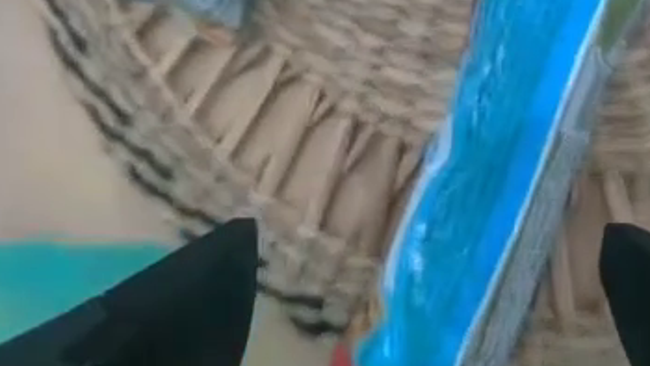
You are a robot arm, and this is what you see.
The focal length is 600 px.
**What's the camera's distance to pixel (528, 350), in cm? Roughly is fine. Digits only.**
14

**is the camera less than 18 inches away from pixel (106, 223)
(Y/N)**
Y

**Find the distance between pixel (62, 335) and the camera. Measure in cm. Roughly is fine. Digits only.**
7

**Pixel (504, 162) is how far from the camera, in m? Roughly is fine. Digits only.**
0.12

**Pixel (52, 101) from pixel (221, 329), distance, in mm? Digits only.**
153

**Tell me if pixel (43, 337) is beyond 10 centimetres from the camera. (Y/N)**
N

